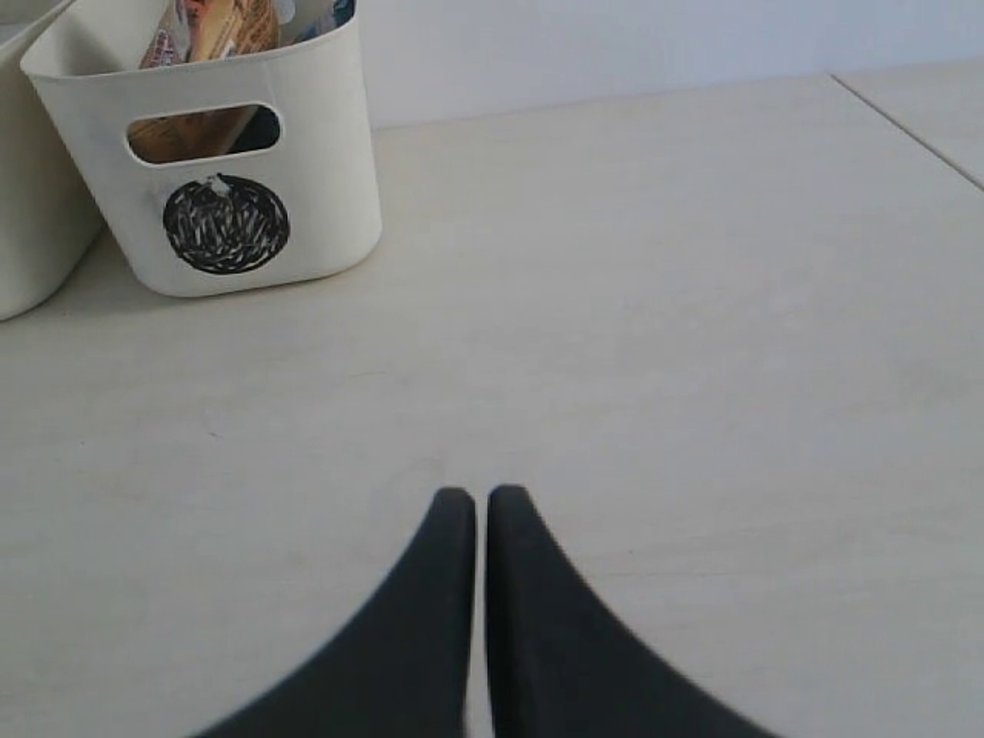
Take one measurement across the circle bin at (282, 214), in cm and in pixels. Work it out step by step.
True size ≈ 15.7 cm
Opposite edges: (72, 155), (367, 121)
Apparent size = √((367 - 72)² + (155 - 121)²) = 297 px
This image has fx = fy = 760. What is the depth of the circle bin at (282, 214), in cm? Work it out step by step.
Distance = focal length × true size / apparent size = 760 × 15.7 / 297 = 40.2 cm
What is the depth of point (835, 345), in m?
0.391
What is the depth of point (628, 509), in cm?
31.9
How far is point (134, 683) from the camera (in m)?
0.277
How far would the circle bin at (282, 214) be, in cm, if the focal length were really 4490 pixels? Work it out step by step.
Distance = focal length × true size / apparent size = 4490 × 15.7 / 297 = 237.4 cm
